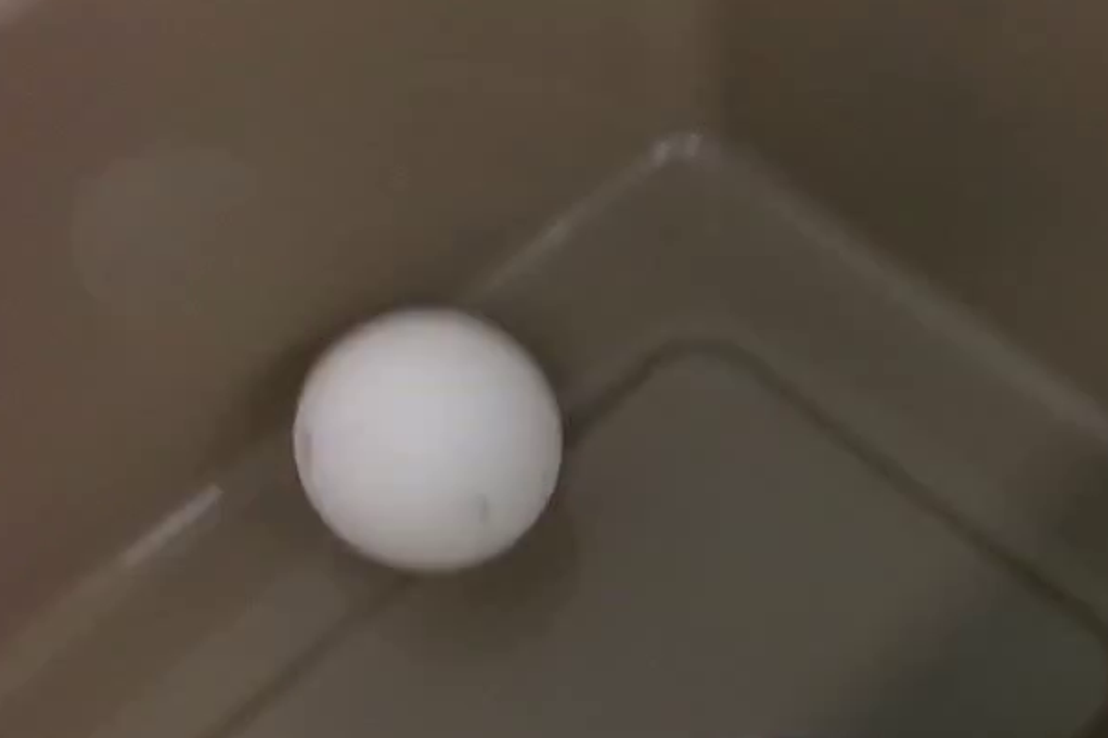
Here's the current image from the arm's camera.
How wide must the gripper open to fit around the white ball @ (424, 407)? 4.2 centimeters
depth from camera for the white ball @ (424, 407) It's about 26.1 centimeters away.
